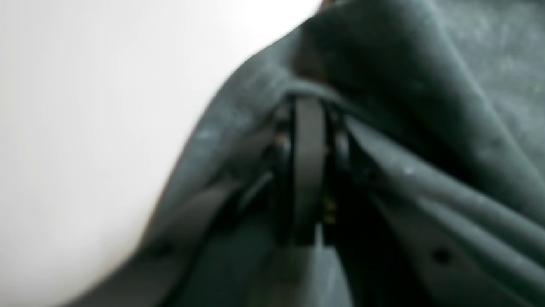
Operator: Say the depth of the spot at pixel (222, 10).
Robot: 10.0 centimetres.
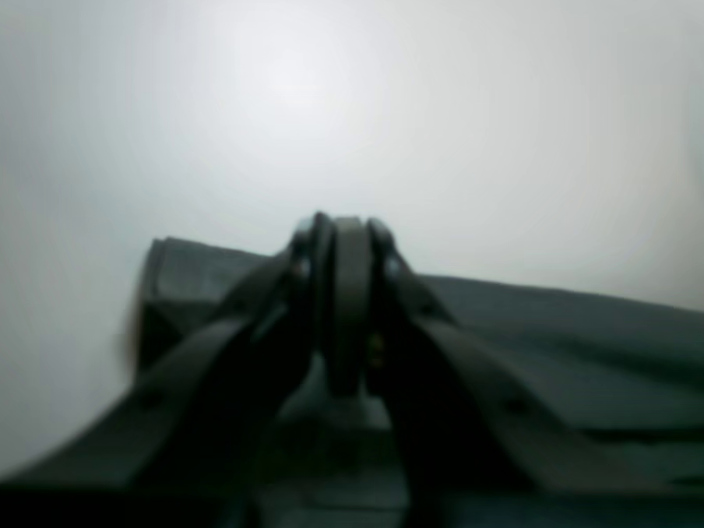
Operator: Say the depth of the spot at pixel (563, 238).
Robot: 25.9 centimetres.
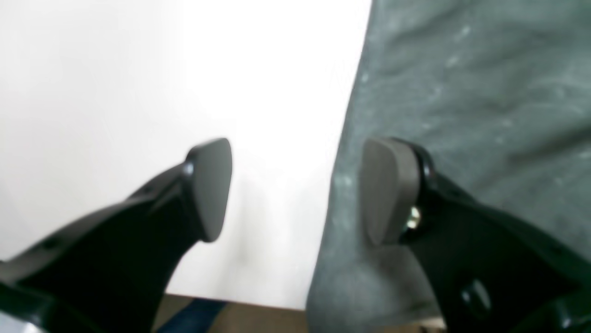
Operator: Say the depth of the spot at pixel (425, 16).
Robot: 12.8 centimetres.
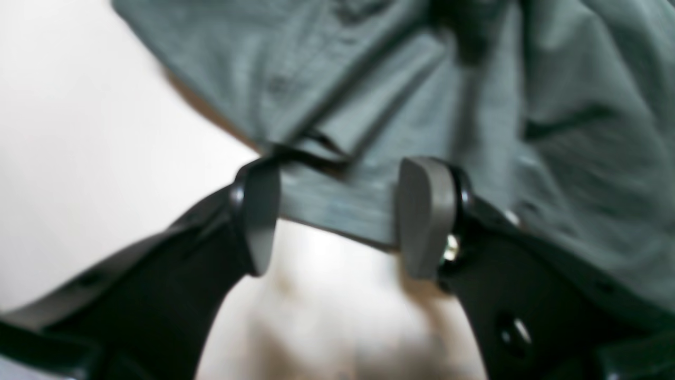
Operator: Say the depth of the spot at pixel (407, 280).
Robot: 15.7 centimetres.
